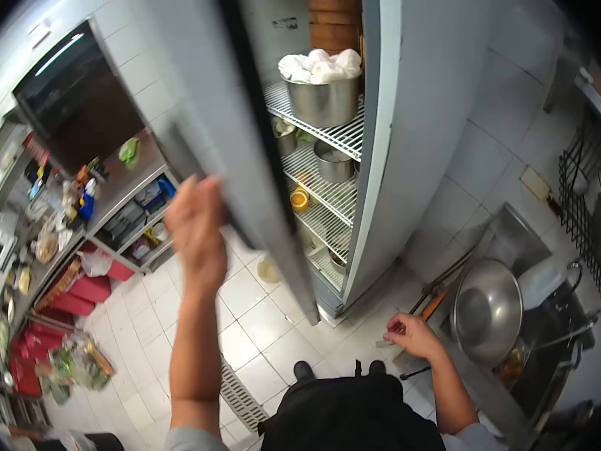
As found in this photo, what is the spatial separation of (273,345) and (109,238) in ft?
4.626

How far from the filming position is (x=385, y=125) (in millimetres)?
240

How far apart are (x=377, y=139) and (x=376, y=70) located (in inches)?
3.72

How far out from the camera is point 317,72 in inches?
12.73

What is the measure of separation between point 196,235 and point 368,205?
291 mm

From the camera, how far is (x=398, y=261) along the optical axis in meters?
1.358

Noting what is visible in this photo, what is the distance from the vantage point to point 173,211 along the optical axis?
0.614 feet

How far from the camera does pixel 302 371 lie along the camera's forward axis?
121.5 centimetres

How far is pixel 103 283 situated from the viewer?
4.967 feet

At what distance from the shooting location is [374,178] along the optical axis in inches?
12.85

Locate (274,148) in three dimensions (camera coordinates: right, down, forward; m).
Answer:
(-0.020, -0.060, 0.171)

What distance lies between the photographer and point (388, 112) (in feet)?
0.735

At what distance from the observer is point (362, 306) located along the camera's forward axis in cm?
136.4

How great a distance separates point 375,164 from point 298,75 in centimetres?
20.9

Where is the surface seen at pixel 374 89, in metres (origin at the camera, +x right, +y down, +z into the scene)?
(0.083, -0.151, 0.214)

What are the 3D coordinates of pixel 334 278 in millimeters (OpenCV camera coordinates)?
(163, 249, 1064)
